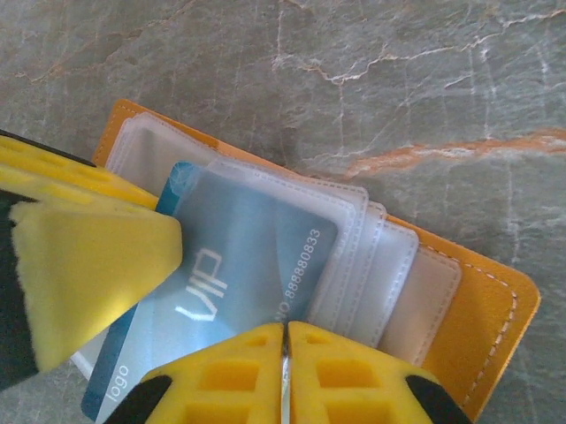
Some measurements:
Is the light blue card at (239, 265) less than 4 cm from where the fingers end?

yep

How far are the gripper fingertips from the tan-orange card holder at (482, 309)?

4.8 cm

